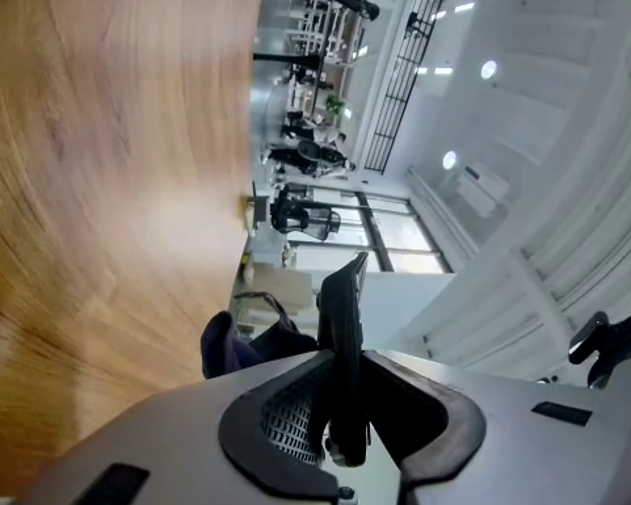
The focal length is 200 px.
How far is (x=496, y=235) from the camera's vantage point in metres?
1.357

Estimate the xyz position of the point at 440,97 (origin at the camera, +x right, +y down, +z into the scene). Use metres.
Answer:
(3.714, -4.906, 4.513)

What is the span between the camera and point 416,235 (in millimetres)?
5122

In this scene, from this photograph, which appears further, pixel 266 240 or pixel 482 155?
pixel 482 155

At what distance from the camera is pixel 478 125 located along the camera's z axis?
3.754 m

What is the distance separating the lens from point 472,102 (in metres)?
3.767

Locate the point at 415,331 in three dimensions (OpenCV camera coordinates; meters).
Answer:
(1.456, 1.186, 2.605)

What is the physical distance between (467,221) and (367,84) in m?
4.905

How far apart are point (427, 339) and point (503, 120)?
210.30 inches

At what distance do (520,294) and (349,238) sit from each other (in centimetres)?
364.4

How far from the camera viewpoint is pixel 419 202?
5880 mm

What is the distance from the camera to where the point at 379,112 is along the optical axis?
16.810ft

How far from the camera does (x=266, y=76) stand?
2.485 m

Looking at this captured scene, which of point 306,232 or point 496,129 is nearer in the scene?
point 306,232

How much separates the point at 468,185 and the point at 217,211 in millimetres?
6032

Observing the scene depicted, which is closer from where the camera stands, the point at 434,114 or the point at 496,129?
the point at 496,129

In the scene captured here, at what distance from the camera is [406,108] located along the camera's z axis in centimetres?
495.7
